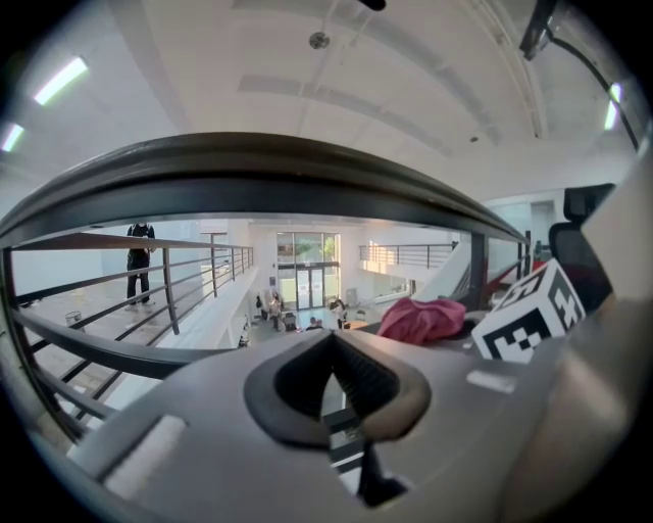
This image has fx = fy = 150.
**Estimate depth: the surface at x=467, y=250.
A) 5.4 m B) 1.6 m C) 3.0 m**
C) 3.0 m

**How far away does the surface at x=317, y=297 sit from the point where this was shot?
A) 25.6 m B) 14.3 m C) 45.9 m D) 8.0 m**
D) 8.0 m

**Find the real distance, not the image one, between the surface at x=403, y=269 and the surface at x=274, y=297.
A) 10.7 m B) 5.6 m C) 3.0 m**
B) 5.6 m

